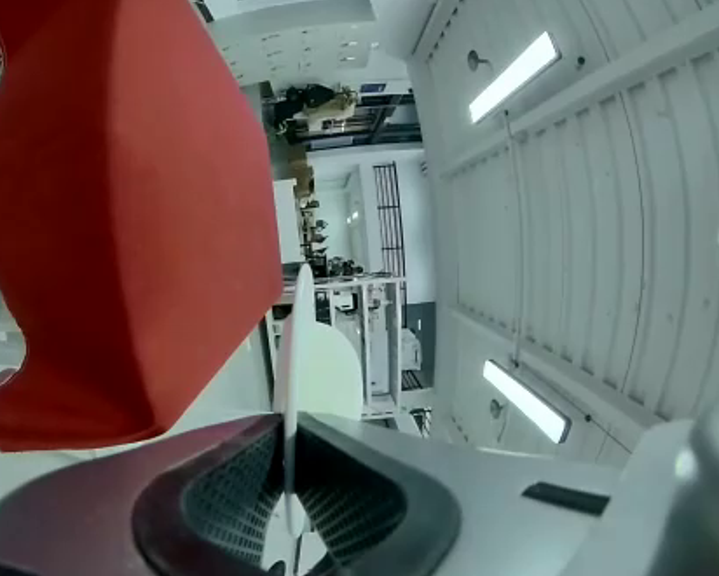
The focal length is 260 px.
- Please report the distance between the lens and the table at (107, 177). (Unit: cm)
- Around 12.3 cm.
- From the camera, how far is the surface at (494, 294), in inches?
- Its depth is about 112.6 in.
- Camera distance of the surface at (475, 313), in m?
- Looks like 3.251 m.
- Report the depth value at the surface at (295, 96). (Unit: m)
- Roughly 3.280 m.
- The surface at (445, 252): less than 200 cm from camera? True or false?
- false
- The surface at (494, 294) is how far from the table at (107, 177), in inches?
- Looks like 125.7 in.
